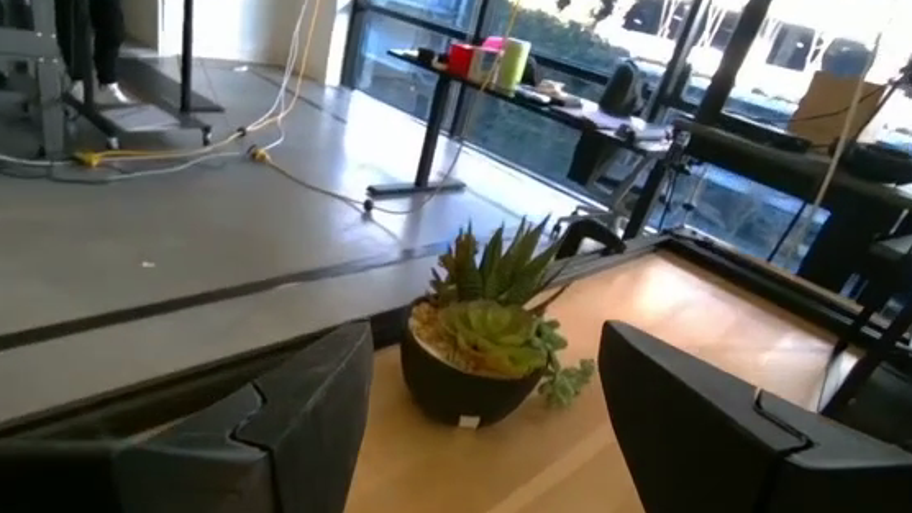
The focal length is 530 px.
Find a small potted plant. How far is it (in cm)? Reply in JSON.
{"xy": [481, 345], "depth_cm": 31.6}
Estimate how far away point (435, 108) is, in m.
3.070
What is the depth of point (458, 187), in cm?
347.7
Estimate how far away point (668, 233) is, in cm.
80.5
